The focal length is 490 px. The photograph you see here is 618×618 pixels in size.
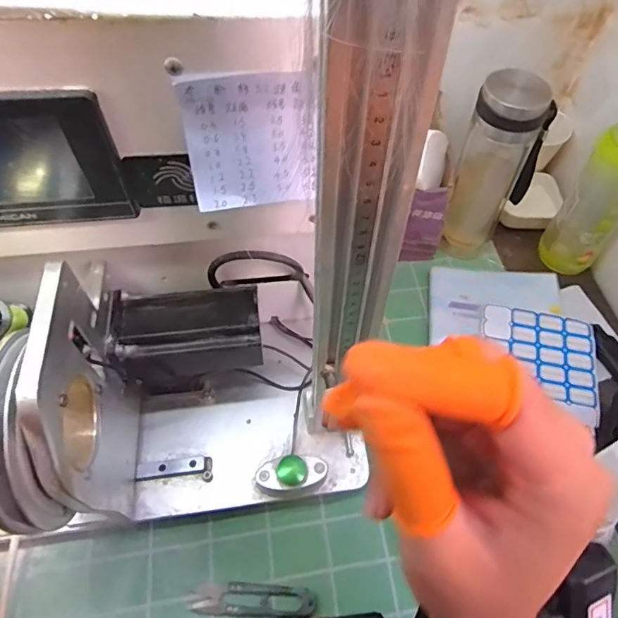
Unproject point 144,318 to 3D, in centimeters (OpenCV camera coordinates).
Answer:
(-12.4, 0.7, 38.7)

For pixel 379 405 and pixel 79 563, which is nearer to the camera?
pixel 379 405

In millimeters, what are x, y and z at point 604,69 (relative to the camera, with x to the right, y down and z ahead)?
(329, -266, 524)

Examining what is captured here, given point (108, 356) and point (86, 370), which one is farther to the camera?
point (108, 356)

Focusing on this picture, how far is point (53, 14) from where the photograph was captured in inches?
8.61

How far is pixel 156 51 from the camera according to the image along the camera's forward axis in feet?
0.761

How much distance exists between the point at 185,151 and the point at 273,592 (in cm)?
33.8

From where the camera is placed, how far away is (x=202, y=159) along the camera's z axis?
0.904 feet

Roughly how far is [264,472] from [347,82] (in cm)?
32.3

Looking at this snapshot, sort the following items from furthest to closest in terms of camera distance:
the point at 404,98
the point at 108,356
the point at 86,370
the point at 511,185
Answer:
the point at 511,185 → the point at 108,356 → the point at 86,370 → the point at 404,98

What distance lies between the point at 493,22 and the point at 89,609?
0.660m

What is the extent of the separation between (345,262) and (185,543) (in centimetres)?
30.6

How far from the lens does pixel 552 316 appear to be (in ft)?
1.684

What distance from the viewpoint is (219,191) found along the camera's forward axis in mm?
288

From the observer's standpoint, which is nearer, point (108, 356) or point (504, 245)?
point (108, 356)

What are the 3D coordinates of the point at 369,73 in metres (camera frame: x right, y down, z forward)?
(0.020, -0.076, 0.157)

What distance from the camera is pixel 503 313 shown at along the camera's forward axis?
517 millimetres

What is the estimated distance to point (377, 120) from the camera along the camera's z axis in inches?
6.83

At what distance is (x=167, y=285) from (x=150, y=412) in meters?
0.116

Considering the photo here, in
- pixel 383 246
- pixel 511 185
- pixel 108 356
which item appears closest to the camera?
pixel 383 246

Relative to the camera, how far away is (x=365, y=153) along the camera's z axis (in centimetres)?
18.5

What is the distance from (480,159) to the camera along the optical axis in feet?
1.610

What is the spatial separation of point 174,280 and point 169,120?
0.200 m
